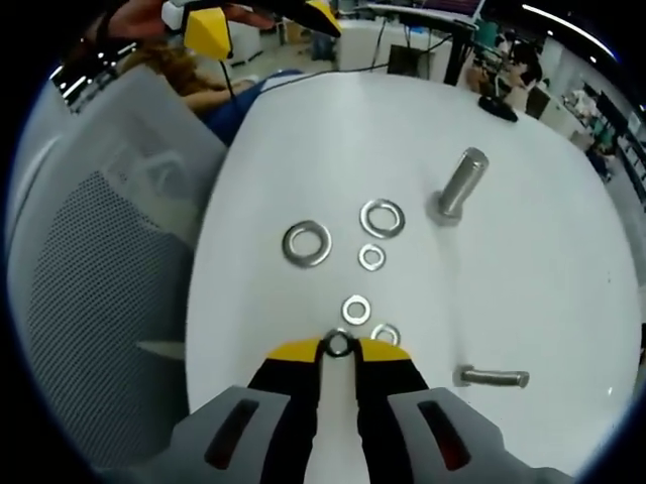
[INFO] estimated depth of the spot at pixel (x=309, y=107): 0.25 m
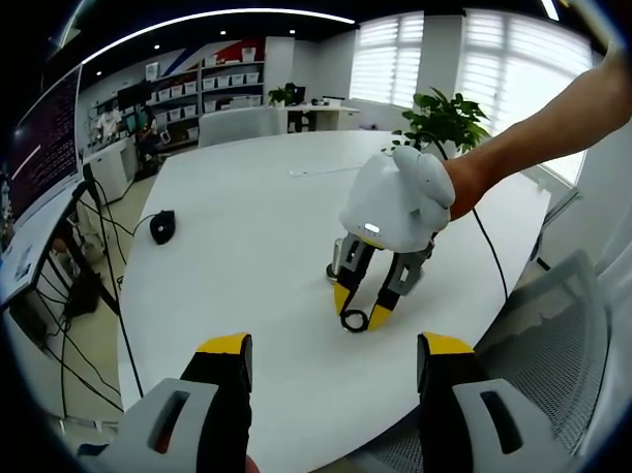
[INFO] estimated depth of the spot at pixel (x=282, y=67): 3.33 m
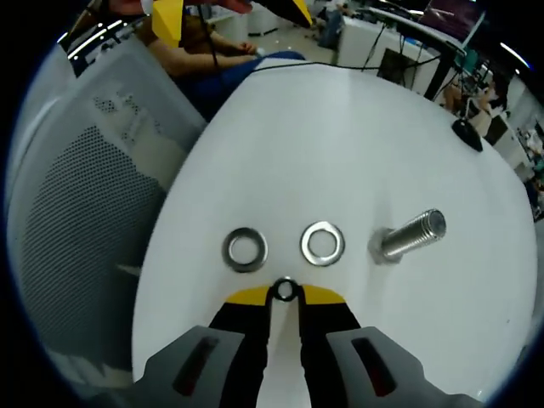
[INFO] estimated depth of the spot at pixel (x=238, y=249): 0.14 m
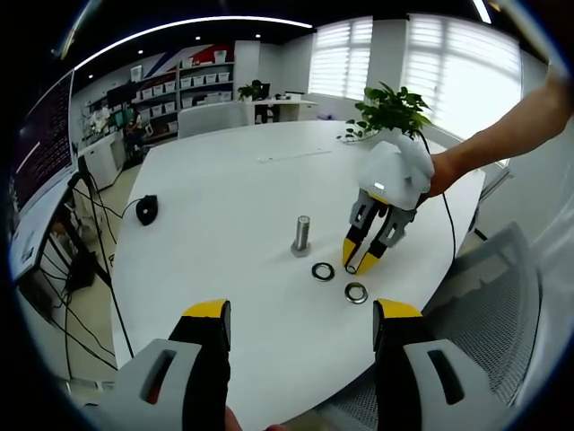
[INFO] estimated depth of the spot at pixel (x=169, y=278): 0.25 m
